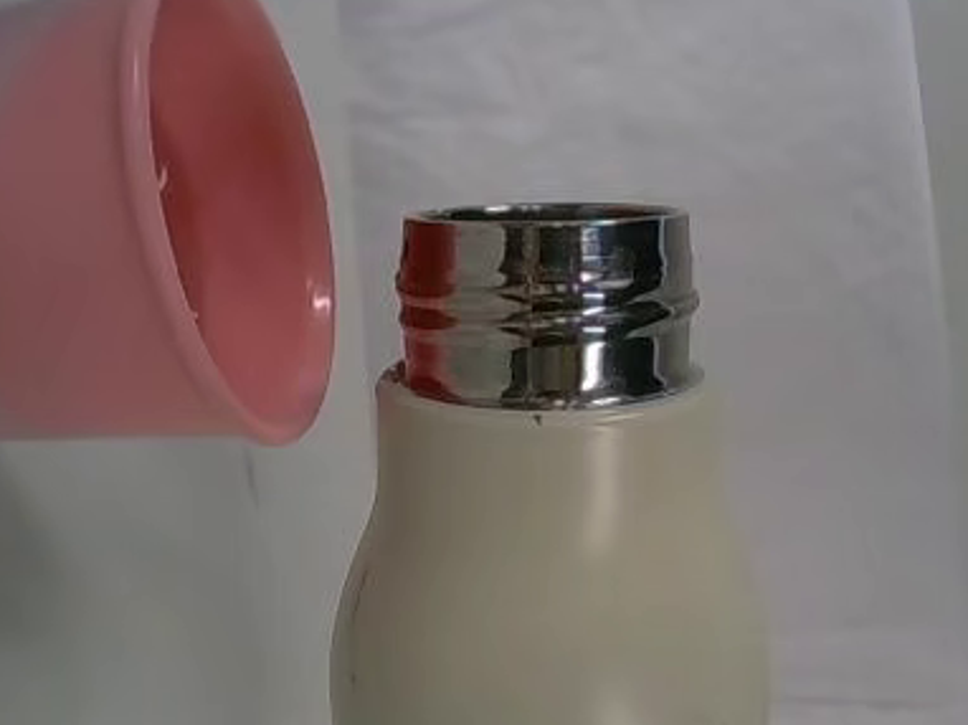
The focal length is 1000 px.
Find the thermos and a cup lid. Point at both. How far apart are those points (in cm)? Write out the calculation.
Thermos: at (551, 670), depth ~ 13.1 cm
Cup lid: at (74, 214), depth ~ 11.1 cm
Offset across the image ~ 7.6 cm
Depth offset = 13.1 - 11.1 = 2.0 cm
Distance = sqrt(offset across the image**2 + depth offset**2) = sqrt(7.6**2 + 2.0**2) = 7.9 cm
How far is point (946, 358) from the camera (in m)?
0.538
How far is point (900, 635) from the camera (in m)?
0.528
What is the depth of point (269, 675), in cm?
34.3
